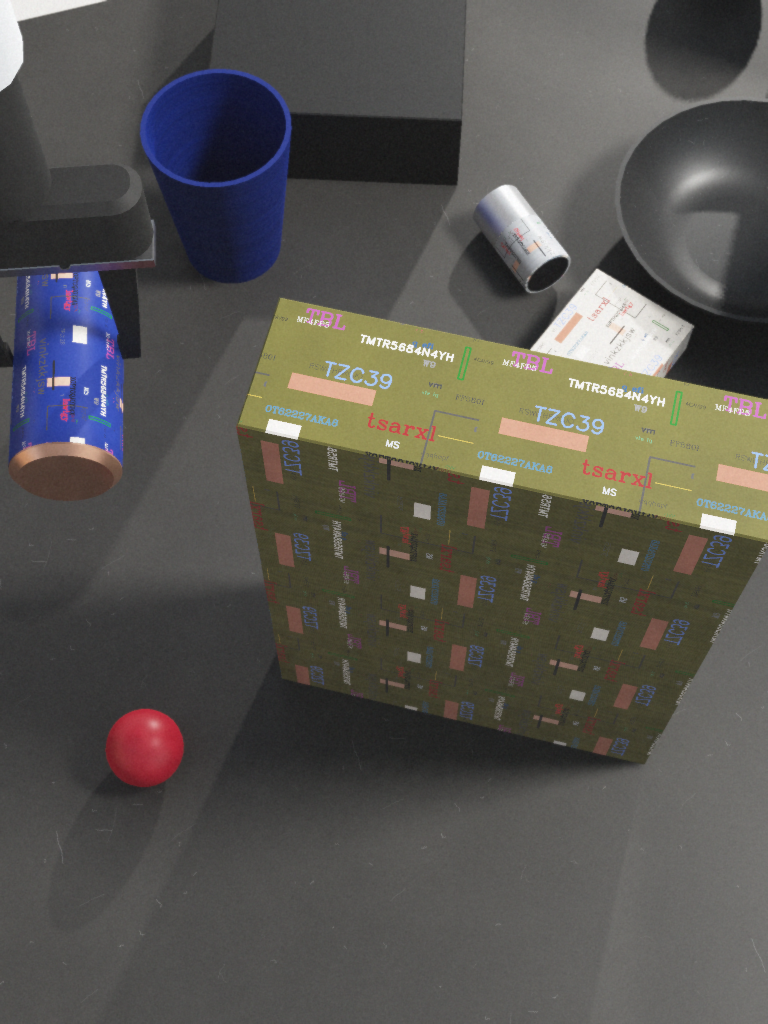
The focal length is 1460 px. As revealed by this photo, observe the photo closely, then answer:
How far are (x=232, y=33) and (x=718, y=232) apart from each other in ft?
1.082

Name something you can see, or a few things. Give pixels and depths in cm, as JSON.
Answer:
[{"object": "can", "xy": [65, 388], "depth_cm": 68.5}, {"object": "box", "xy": [357, 82], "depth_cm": 89.8}]

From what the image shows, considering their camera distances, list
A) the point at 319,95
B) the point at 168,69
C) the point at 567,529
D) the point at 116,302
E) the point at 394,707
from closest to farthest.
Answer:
the point at 567,529 → the point at 116,302 → the point at 394,707 → the point at 319,95 → the point at 168,69

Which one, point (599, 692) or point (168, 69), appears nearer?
point (599, 692)

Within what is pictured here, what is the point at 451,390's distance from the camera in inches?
21.64

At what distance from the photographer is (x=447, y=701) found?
0.760 m

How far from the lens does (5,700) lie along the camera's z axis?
0.789 meters

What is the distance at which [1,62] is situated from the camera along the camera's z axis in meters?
0.524

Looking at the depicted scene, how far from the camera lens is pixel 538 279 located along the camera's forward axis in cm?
89.0

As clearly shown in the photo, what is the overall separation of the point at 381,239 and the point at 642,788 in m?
0.379

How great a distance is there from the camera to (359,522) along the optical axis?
59.2 centimetres

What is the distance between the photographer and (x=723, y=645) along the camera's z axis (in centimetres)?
80.3

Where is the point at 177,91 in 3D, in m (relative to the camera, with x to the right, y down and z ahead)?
(-0.119, -0.242, 0.841)

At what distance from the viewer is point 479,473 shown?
1.753 feet

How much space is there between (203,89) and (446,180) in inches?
6.80

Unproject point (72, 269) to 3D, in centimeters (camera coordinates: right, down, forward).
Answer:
(-13.7, -10.6, 64.1)

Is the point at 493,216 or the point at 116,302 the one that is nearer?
the point at 116,302

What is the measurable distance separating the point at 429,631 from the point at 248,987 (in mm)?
205
